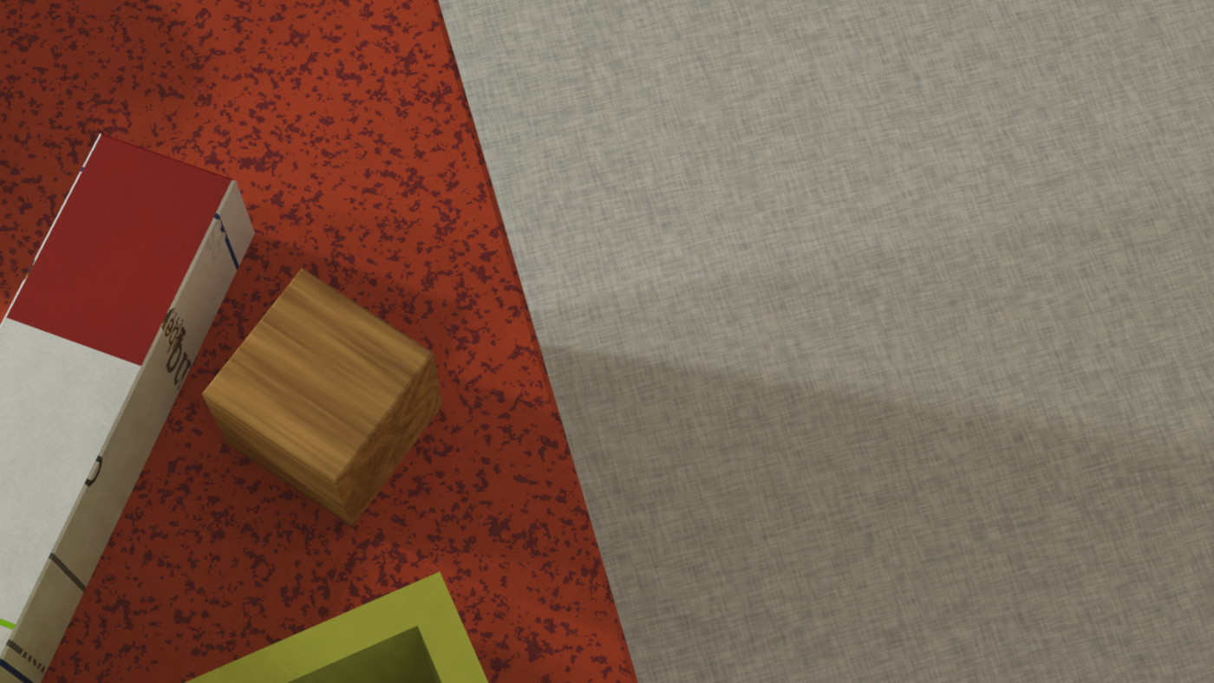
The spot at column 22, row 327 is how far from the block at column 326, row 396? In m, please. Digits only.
0.09
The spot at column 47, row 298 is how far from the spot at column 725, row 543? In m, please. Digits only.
0.99
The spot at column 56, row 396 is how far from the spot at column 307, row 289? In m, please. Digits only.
0.07
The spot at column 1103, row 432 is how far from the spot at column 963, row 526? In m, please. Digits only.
0.14
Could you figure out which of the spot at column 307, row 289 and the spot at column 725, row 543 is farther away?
spot at column 725, row 543
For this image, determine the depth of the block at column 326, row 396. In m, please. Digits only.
0.51
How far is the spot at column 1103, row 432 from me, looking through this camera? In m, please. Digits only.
1.51
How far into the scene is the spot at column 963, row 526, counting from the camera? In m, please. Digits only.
1.48
